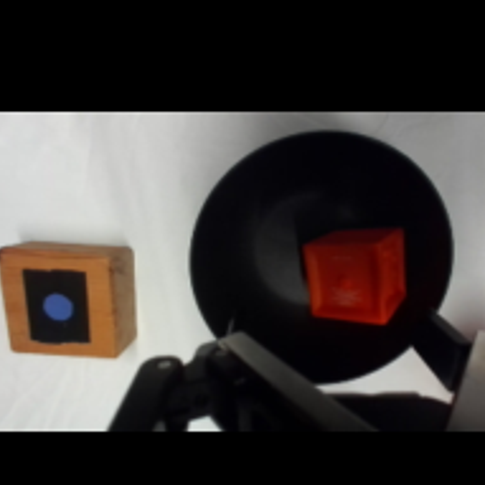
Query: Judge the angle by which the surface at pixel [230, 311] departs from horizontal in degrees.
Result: 66°.
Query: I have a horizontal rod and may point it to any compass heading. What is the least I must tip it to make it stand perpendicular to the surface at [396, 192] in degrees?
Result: 23°.
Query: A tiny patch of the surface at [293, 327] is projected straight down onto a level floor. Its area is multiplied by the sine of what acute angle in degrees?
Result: 32°.
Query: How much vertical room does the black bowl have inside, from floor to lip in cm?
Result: 6cm.
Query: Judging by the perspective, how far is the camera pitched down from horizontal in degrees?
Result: 80°.
